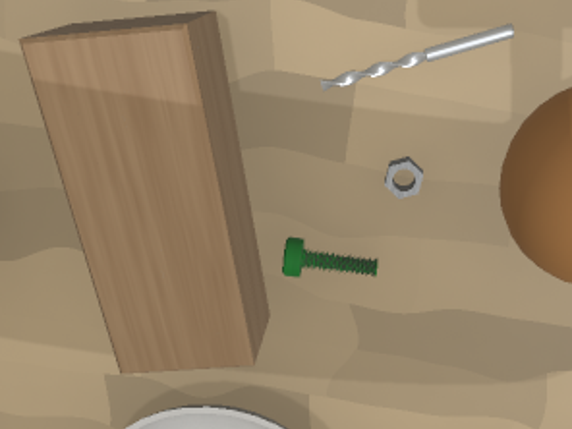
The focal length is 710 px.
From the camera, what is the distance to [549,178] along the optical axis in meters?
0.204

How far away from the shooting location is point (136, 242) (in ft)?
0.807

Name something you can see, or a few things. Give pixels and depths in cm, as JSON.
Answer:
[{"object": "block", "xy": [155, 186], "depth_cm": 23.8}, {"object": "bolt", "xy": [317, 259], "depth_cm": 27.4}, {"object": "nut", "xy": [408, 188], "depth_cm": 26.4}]

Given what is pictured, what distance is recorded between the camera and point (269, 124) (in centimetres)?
26.8

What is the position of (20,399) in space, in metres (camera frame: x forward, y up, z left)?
(0.328, -0.084, 0.118)

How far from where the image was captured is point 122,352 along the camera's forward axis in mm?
263

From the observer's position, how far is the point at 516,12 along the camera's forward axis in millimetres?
243

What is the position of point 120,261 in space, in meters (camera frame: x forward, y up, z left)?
(0.249, -0.017, 0.055)

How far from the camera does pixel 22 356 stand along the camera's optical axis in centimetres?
32.0

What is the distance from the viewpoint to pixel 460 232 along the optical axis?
272mm

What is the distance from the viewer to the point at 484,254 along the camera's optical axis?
27.4 cm
